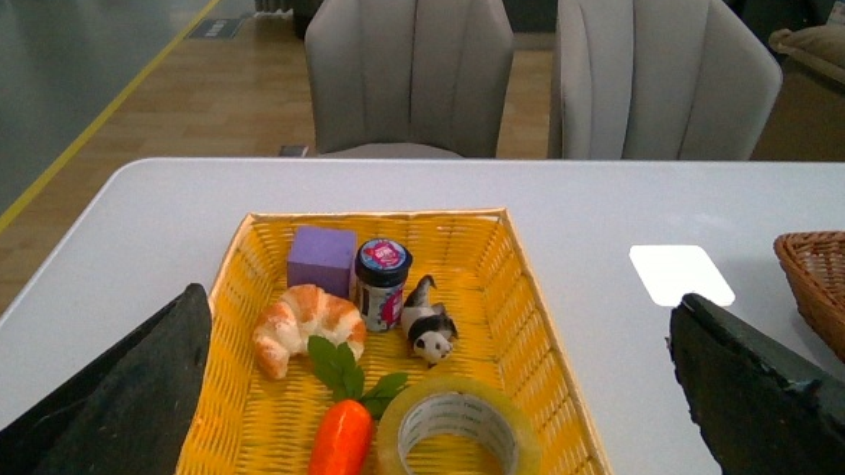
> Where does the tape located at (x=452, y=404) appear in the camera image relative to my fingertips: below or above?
below
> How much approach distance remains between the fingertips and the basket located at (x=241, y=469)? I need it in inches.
about 6.9 inches
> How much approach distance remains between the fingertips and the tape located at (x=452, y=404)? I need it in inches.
about 8.1 inches
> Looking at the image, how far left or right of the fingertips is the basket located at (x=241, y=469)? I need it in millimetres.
left by 110 millimetres
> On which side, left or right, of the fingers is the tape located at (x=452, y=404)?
right
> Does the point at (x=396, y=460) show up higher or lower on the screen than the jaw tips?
lower
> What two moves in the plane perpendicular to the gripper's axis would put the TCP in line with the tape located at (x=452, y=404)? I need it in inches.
right by 1.6 inches, down by 10.9 inches
